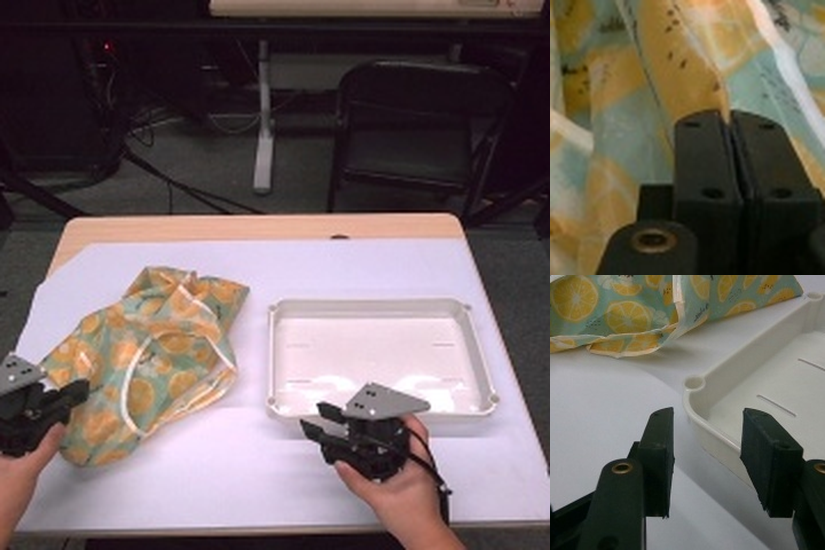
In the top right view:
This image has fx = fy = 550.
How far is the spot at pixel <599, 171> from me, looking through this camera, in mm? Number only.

149

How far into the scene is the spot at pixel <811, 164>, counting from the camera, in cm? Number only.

13.5

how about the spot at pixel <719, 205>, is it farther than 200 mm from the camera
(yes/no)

no

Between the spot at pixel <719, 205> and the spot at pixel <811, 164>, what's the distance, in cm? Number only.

5.9

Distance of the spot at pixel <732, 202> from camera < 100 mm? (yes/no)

yes

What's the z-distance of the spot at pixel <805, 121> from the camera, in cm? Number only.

14.5

